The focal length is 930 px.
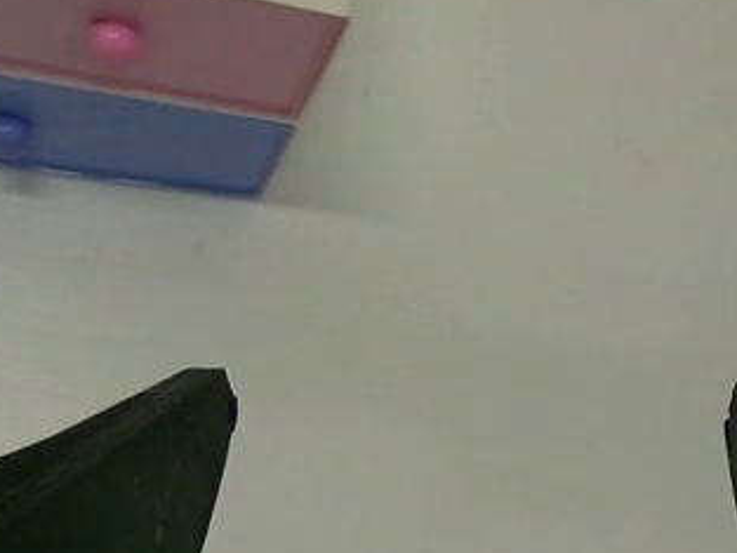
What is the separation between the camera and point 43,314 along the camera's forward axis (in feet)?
1.396

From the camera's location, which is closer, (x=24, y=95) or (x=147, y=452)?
(x=147, y=452)

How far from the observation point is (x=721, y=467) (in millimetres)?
504

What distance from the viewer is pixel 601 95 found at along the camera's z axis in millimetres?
573

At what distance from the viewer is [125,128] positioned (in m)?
0.404

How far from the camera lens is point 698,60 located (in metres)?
0.614

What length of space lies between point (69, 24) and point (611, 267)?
0.321 m

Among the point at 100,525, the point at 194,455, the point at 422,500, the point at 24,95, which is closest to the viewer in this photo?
the point at 100,525

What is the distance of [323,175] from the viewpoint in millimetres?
492

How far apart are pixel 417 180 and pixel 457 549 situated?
0.196m

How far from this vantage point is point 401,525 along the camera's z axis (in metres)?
0.438

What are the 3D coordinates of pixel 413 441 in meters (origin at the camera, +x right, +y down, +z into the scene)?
(0.023, 0.081, 0.455)

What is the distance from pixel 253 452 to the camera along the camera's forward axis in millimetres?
431

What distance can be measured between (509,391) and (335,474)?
103 millimetres

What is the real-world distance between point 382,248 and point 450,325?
0.177 feet

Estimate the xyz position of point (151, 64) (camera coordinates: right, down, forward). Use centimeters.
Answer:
(-7.8, -7.8, 35.5)

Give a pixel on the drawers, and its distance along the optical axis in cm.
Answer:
(111, 38), 33.0 cm
